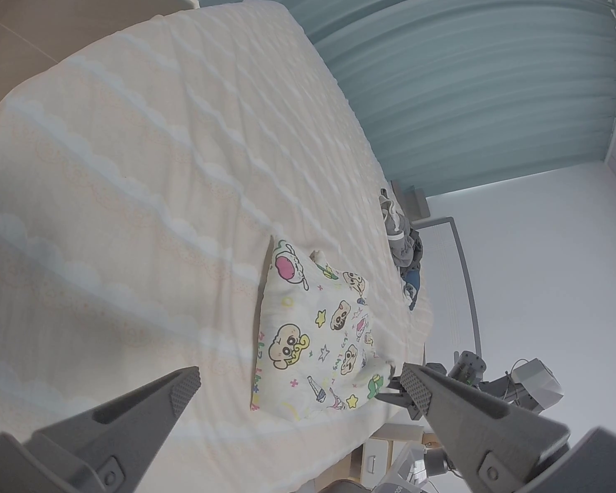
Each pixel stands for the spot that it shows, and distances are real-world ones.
Going straight from the spot at (462, 139) to the spot at (152, 101) covers 79.2 in.
In this image, the depth of the spot at (392, 292) is roughly 31.8 in.
Taking depth into account, the spot at (245, 199) and the spot at (358, 305) are 9.2 in apart.
Seen from the camera, the spot at (358, 305) lies at a depth of 13.3 in.
Between the spot at (432, 387) and the spot at (316, 283), the object deeper in the scene is the spot at (316, 283).
The spot at (462, 139) and the spot at (152, 101) differ in depth, and the closer of them is the spot at (152, 101).
The spot at (245, 199) lies at roughly 9.8 in from the camera.
From the spot at (316, 283) to the spot at (432, 387) it is 7.6 in.
